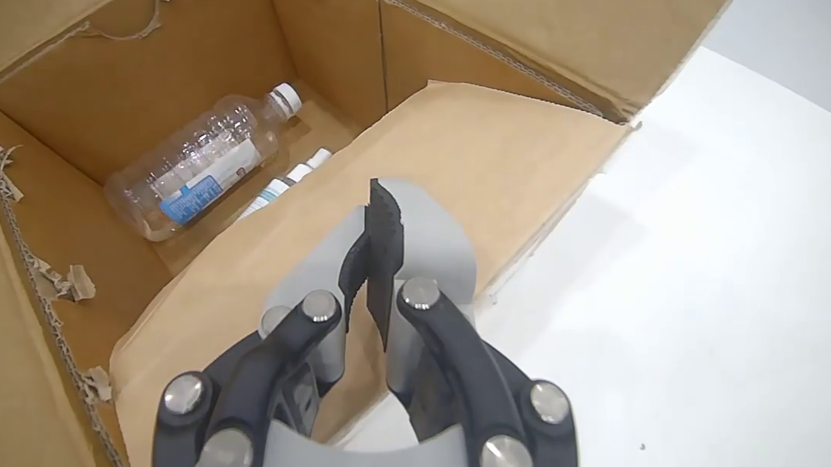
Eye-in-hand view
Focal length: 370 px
The actual length of the bottle @ (178, 179) is close to 18.2cm.
The bottle @ (178, 179) is at a depth of 30.3cm.
